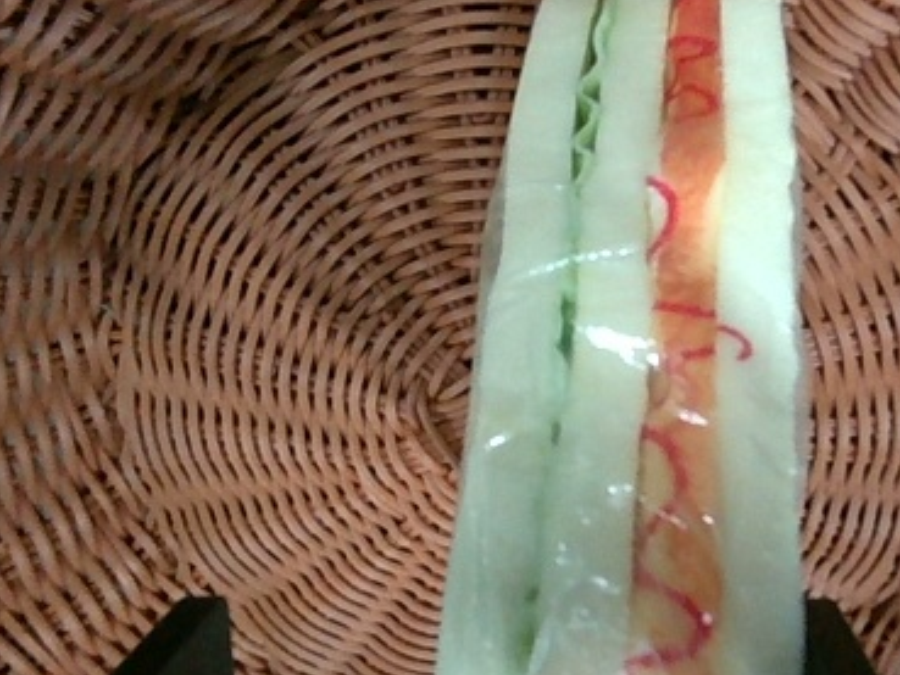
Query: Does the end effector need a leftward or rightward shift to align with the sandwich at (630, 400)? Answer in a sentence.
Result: From the hand's current position, the sandwich at (630, 400) is to the right.
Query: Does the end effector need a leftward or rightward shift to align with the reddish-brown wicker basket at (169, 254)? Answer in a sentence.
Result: From the hand's current position, the reddish-brown wicker basket at (169, 254) is to the left.
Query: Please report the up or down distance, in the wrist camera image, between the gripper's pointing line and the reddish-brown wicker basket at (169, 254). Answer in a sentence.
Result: To bring the jaws onto the reddish-brown wicker basket at (169, 254) vertically in the wrist view, the gripper should travel 54 mm up.
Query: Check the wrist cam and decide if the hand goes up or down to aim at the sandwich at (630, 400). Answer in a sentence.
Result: Seen from the hand camera, aiming at the sandwich at (630, 400) calls for a shift up.
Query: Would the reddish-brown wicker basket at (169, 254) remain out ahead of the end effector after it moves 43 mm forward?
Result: Yes.
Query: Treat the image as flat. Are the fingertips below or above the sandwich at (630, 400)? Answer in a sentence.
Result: The fingertips appear below the sandwich at (630, 400) in the image.
